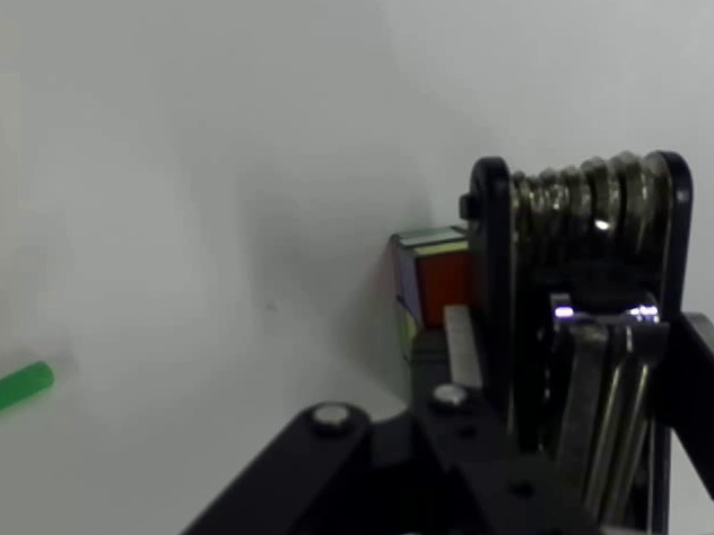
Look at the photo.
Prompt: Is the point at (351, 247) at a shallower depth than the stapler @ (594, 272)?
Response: No

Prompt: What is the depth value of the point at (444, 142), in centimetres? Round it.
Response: 22 centimetres

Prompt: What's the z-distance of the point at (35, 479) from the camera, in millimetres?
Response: 226 millimetres

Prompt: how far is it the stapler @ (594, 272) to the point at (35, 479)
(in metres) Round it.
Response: 0.17 metres

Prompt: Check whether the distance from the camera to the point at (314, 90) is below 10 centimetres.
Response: No

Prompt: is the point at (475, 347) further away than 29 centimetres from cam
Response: No

